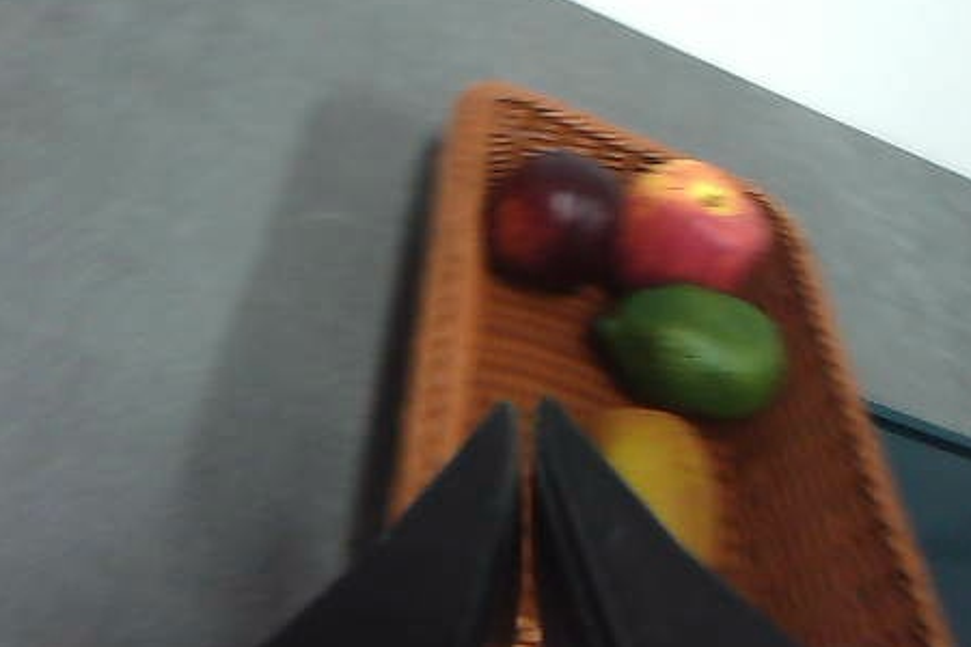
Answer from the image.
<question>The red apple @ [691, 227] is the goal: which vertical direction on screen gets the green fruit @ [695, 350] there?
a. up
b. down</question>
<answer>a</answer>
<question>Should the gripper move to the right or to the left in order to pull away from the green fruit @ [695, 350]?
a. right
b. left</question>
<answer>b</answer>
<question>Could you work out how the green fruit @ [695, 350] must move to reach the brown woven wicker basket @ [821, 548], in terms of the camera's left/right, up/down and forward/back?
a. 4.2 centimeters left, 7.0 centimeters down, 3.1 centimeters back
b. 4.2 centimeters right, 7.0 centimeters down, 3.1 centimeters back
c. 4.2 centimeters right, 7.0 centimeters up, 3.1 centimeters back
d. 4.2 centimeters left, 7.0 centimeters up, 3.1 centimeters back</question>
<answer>b</answer>
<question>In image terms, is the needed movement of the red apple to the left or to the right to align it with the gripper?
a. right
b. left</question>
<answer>b</answer>
